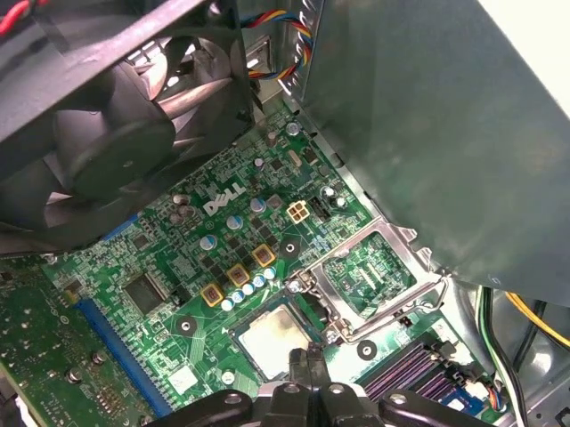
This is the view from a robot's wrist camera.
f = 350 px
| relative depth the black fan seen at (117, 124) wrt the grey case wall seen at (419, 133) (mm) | -27 |
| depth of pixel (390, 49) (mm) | 106 |
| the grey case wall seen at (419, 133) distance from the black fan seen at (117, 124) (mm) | 97 |
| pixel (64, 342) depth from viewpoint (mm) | 163 |
